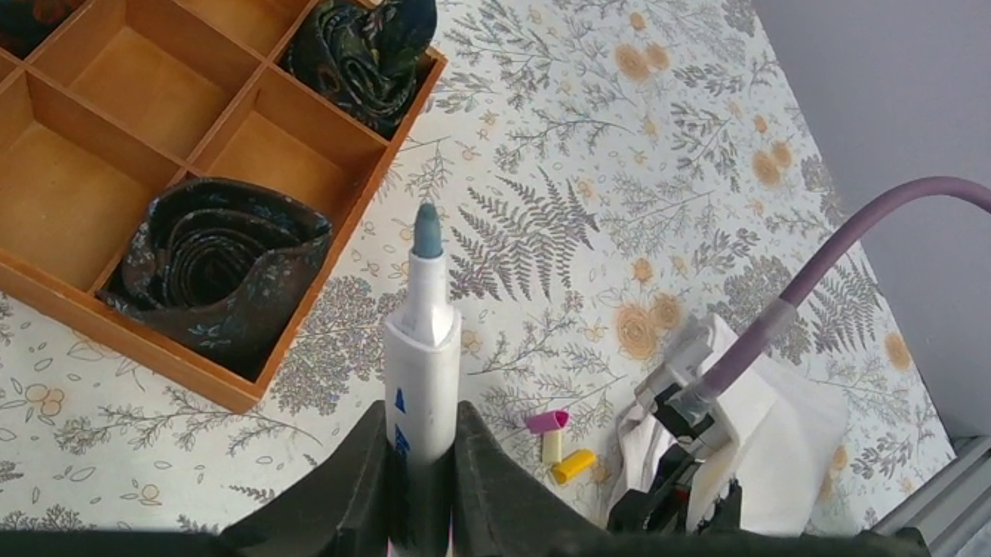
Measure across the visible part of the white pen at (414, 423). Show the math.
Real span ≈ 1.2 cm
Edges: (385, 423), (455, 423)
Span in pixels = 455 - 385 = 70 px
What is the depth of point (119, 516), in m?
0.307
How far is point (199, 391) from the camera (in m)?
0.333
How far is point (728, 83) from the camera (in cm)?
65.0
